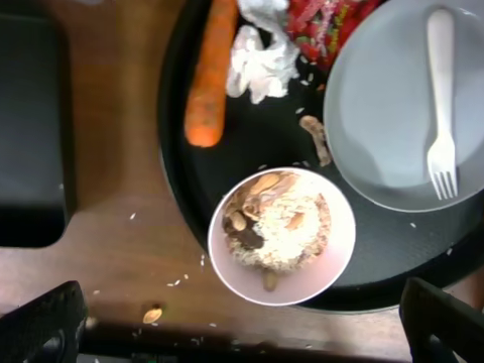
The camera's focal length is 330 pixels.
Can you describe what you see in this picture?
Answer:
A wooden surface scattered with crumbs holds a round black tray carrying a carrot, a crumpled white tissue, a bowl of food scraps, and a grey plate with a white fork, with a black object off to the left.
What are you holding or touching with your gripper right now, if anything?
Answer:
Nothing, as far as can be seen.
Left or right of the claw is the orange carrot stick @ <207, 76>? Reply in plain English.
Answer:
Left!
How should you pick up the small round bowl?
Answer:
Grip it gently by the rim and keep it level so the food inside doesn't spill.
